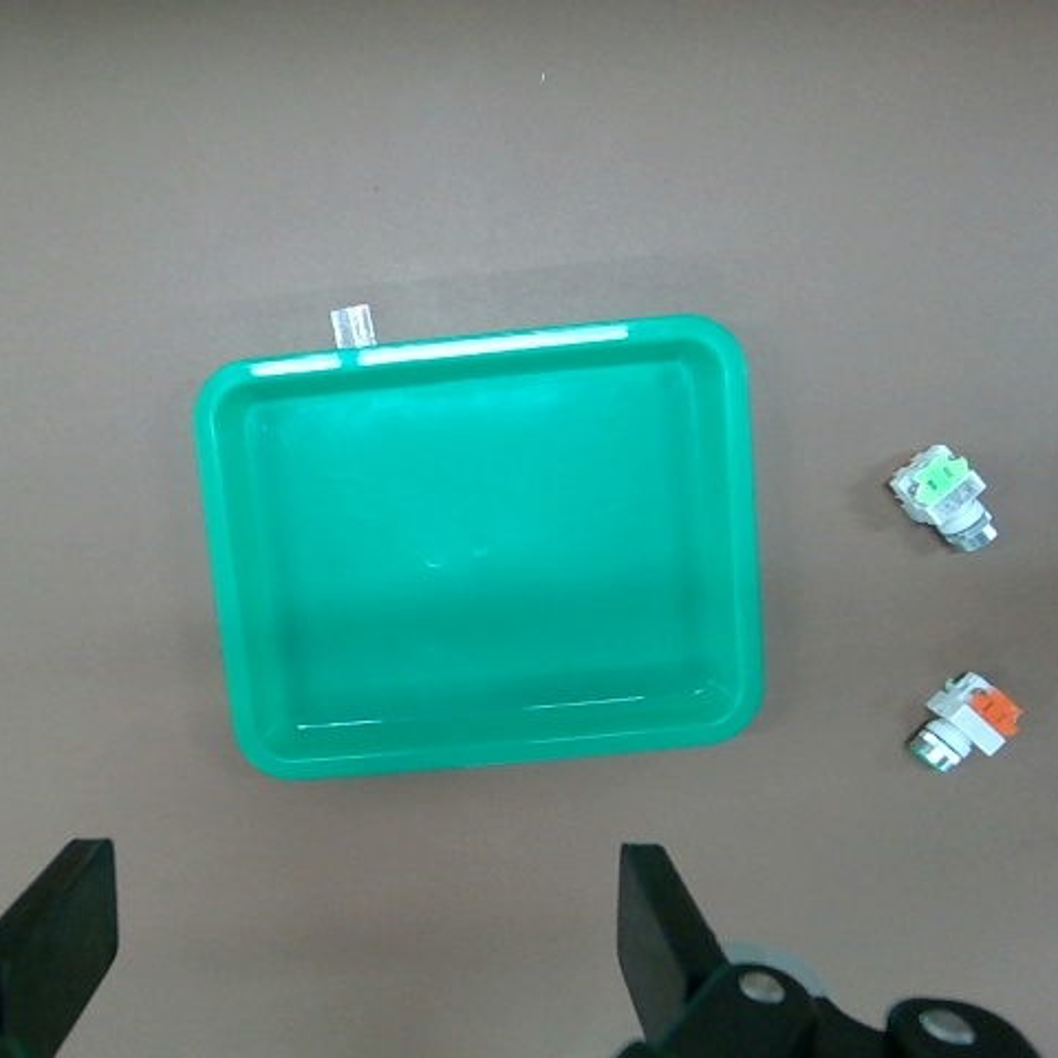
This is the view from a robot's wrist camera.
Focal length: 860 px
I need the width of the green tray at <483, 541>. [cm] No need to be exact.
approx. 33cm
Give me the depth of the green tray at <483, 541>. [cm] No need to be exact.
approx. 55cm
